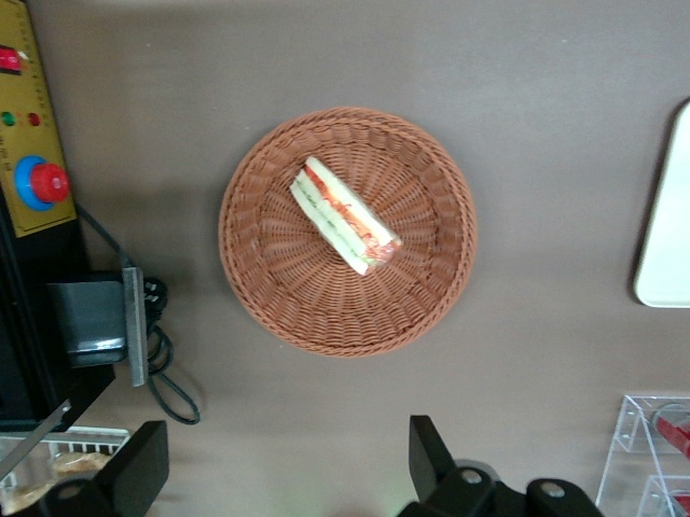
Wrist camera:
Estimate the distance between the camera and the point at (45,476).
~65.9 centimetres.
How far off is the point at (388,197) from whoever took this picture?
~50.2 centimetres.
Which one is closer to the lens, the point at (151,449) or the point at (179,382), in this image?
The point at (151,449).
